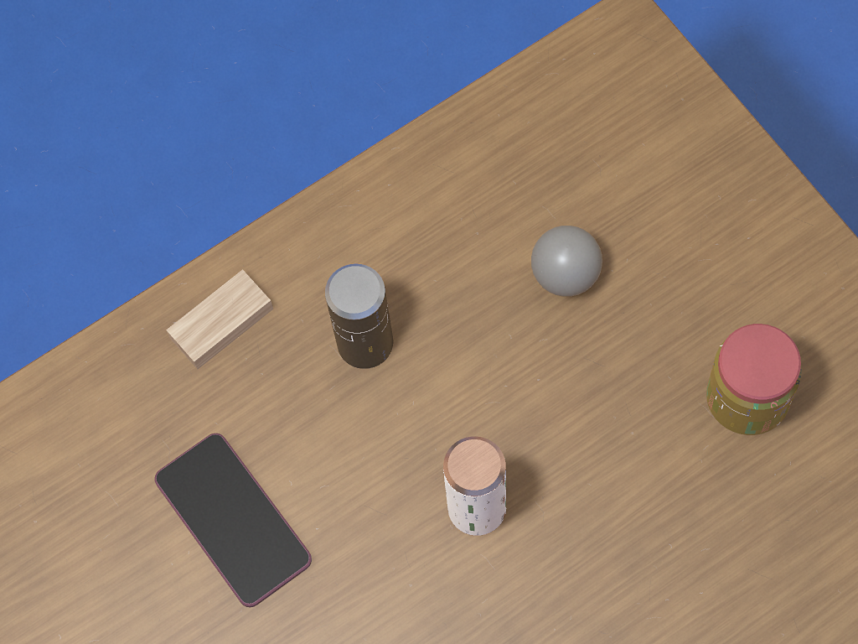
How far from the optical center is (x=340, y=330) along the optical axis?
67.85 inches

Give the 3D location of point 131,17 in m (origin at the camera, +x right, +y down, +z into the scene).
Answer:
(-0.410, -0.420, 2.651)

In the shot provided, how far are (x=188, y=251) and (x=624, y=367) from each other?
88.8 centimetres

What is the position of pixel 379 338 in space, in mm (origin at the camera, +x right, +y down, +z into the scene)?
(-45, 15, 1745)

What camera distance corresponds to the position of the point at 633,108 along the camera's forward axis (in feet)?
6.214

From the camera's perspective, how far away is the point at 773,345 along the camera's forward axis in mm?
1693

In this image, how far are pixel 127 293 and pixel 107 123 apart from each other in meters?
0.252

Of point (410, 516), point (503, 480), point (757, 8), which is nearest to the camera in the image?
point (503, 480)

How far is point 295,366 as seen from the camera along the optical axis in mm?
1809

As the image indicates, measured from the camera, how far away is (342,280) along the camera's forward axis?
169.3cm

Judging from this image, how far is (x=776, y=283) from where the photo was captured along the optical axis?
1820 mm

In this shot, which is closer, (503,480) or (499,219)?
(503,480)

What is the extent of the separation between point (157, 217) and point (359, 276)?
0.899 metres

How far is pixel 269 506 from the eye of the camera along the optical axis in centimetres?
175.1

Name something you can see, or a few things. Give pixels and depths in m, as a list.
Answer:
- jar (753, 379): 1.682 m

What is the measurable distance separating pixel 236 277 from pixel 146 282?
0.707 metres

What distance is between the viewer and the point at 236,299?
1813mm

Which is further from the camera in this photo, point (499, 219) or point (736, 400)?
point (499, 219)
